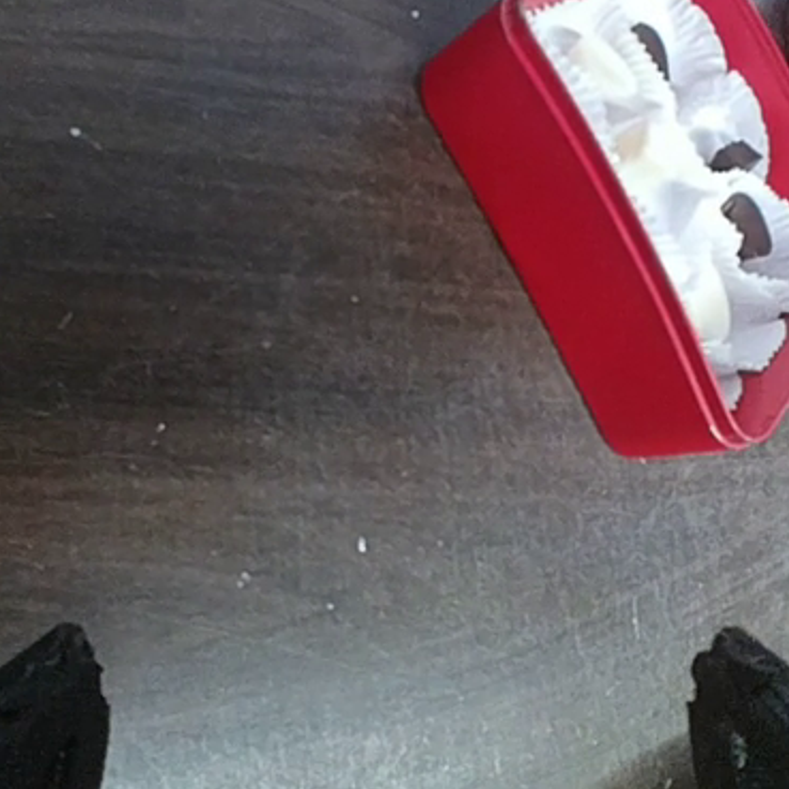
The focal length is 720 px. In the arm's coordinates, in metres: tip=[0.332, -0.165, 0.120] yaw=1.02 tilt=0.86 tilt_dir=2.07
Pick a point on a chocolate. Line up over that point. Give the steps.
Chocolate: pixel (743, 210)
Going straight down, the gripper lands at: (200, 596)
Error right in the picture ~ 0.239 m
Error up in the picture ~ 0.162 m
Picture right, in the arm's axes = (cos(yaw), sin(yaw)) = (cos(1.02), sin(1.02)) = (0.523, 0.852)
Picture up, in the arm's axes = (-sin(yaw), cos(yaw)) = (-0.852, 0.523)
Move = error right * picture right + error up * picture up = 0.239 * (0.523, 0.852) + 0.162 * (-0.852, 0.523) = (-0.013, 0.288) m
Target = tip + move = (0.332, -0.165) + (-0.013, 0.288) = (0.319, 0.123) m
Distance to move = sqrt((-0.013)**2 + 0.288**2) = 0.288 m
Lined up before moving (within 0.02 m)? 0.288 >= 0.02, so no
